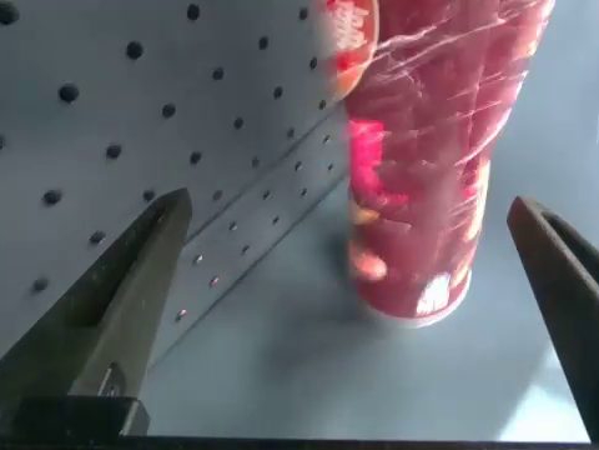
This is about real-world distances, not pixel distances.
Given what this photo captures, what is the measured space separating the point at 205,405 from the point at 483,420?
0.428 ft

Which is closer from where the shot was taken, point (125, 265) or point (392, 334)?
point (125, 265)

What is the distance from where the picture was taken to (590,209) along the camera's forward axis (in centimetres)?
23.7

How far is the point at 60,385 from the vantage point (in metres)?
0.068

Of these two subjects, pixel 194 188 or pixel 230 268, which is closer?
pixel 194 188

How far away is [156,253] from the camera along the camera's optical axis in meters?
0.103

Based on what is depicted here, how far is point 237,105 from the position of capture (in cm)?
17.9

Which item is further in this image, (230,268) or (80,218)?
(230,268)

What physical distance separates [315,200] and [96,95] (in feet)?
0.502

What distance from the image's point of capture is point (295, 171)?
23.4 centimetres

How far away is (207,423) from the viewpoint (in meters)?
0.195

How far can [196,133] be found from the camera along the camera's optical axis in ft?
0.557

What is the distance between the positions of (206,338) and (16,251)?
0.108 metres

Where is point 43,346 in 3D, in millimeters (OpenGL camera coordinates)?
(-46, -22, -75)

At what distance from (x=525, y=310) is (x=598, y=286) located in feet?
0.440

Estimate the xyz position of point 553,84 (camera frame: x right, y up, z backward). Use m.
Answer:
(0.196, 0.109, -0.307)

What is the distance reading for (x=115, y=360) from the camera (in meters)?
0.083

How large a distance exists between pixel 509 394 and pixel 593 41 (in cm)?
31.3

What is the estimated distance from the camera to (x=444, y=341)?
7.94 inches

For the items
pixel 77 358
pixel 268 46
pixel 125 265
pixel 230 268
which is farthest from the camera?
pixel 230 268

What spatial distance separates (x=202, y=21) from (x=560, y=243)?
135 mm

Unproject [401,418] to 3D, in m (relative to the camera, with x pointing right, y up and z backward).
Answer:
(0.047, -0.088, -0.183)

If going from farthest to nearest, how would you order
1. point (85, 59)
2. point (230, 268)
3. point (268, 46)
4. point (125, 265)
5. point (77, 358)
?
1. point (230, 268)
2. point (268, 46)
3. point (85, 59)
4. point (125, 265)
5. point (77, 358)
